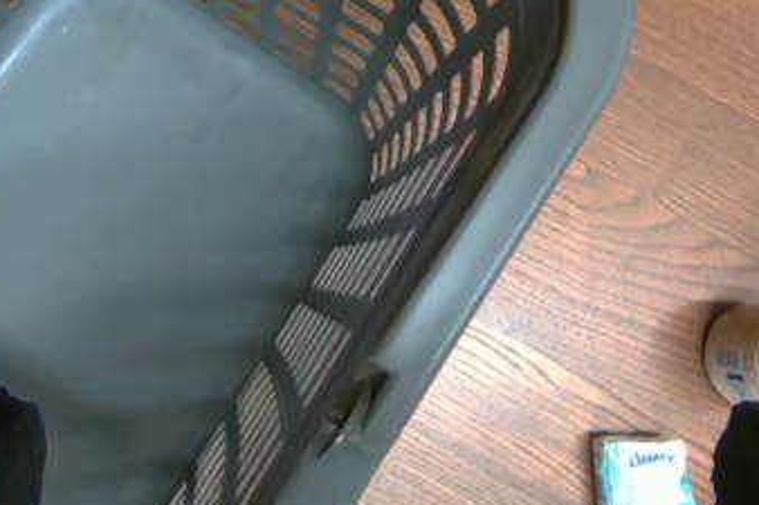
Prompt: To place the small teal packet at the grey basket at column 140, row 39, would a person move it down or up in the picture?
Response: Up.

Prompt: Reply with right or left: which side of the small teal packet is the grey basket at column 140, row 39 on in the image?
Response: Left.

